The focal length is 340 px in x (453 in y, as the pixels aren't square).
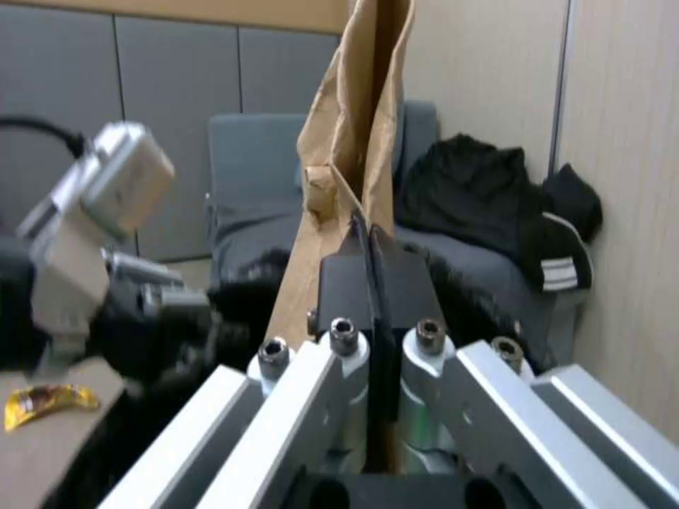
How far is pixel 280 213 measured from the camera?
102.6cm

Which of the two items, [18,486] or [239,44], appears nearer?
[18,486]

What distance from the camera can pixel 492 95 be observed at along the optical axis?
3.227ft

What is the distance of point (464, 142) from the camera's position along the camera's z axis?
1.021 meters

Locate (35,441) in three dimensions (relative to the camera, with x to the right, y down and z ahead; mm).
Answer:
(-653, 294, 728)

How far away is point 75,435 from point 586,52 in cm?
127.4

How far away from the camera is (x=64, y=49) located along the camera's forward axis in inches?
50.42

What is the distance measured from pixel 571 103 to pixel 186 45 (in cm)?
143.0

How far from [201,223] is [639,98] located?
1.678 meters

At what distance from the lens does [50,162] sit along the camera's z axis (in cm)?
139.2

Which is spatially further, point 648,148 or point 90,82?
point 90,82

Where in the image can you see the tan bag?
(353,105)

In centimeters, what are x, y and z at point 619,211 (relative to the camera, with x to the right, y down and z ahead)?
(57.4, -7.1, 71.3)

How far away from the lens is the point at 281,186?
1659mm

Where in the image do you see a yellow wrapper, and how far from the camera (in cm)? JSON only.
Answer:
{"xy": [42, 405], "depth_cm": 78.3}

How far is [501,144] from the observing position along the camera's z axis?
0.968 m

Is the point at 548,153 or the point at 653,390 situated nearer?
the point at 653,390

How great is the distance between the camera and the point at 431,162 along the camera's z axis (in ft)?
3.448

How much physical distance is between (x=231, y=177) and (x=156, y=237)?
1.512ft
